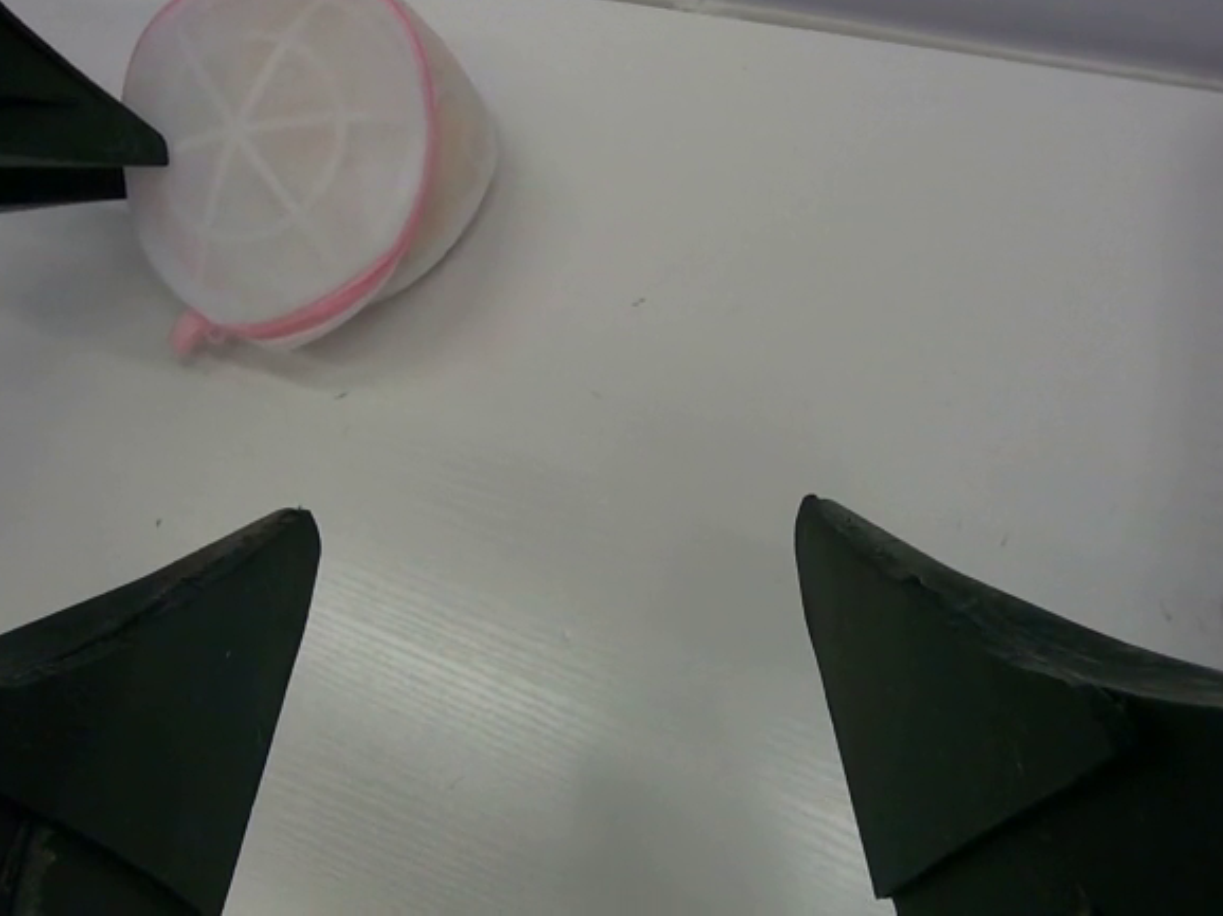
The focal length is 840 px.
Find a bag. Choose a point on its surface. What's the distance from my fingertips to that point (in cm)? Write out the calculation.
Where the fingertips would meet: at (554, 522), depth: about 14.9 cm
Bag: at (295, 163), depth: about 34.2 cm
Ahead = object depth - fingertip depth = 34.2 - 14.9 = 19.3 cm
Right of the fingertips: about -11.3 cm
Down from the fingertips: about -12.2 cm
Distance = sqrt(ahead^2 + right^2 + down^2) = sqrt(19.3^2 + (-11.3)^2 + (-12.2)^2) = 25.5 cm
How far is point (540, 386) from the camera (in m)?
0.370
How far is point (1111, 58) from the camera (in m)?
0.412
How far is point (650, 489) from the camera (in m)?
0.341
